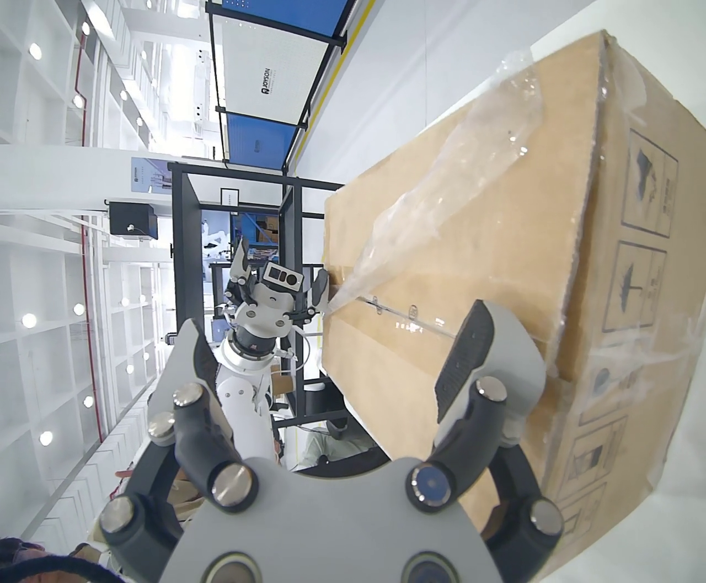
How much distance lies between point <396, 287> and point <191, 458>, point to point (inches)?
roughly 6.2 inches

Point <584, 132> — depth (inches)?
roughly 3.4 inches

Which of point <191, 458> or point <396, 287> is the shorter distance from the camera?
point <191, 458>

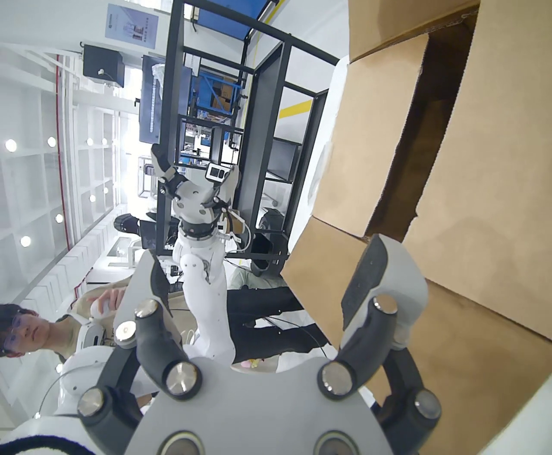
How much distance lies between point <280, 328> and point <447, 35>, point to point (inches)?
roughly 48.2 inches

Point <37, 234> — depth (inches)?
roughly 139.9 inches

Which of point <447, 35> or point <35, 234> is the shorter distance from the camera?
point <447, 35>

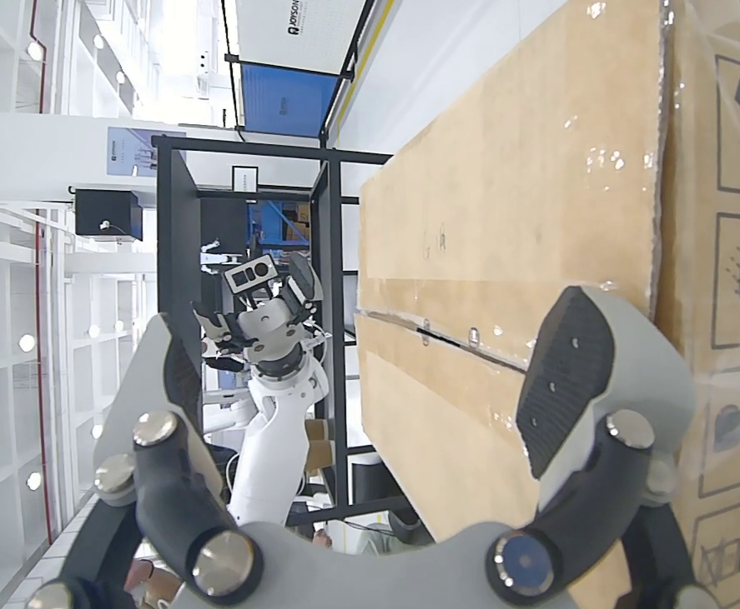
How much distance lies between point <168, 74> and point <50, 3>, point to point (inches)?
roughly 48.9 inches

Point <574, 447> — depth (inches)?
roughly 3.0 inches

Which of point <8, 458> or point <309, 364> is the shorter distance from the camera?
point <309, 364>

